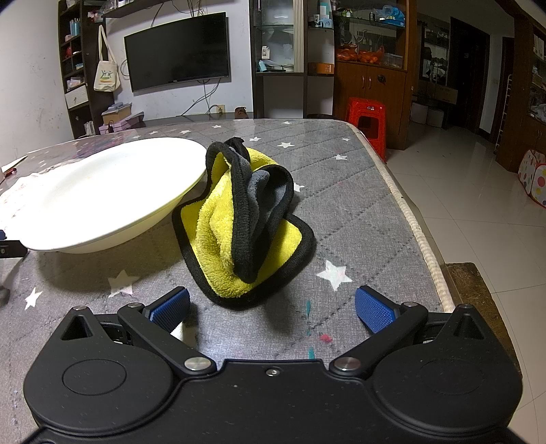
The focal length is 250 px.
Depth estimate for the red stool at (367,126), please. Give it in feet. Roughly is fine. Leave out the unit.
6
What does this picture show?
A black gripper with blue-tipped fingers is in front of a crumpled yellow and grey cloth and a large white dish on a star-patterned grey table covering, with a living space behind.
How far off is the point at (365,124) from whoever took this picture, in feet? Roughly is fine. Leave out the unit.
6
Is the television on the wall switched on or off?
It looks off
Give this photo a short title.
Cloth and white dish on a table
